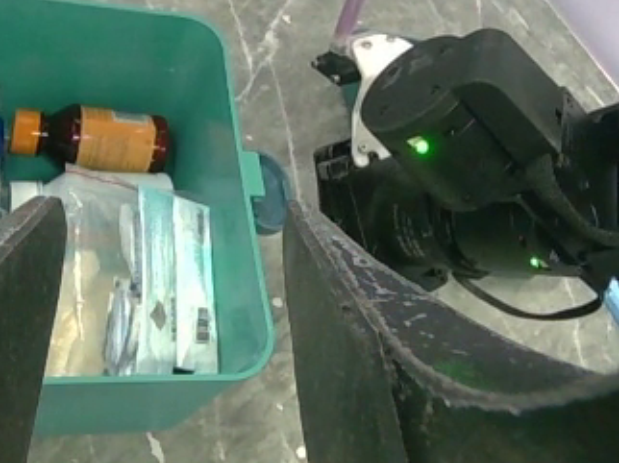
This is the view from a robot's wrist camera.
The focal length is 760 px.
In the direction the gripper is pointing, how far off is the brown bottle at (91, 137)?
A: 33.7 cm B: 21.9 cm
B
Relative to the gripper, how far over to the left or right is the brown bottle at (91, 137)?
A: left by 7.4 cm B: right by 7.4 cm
A
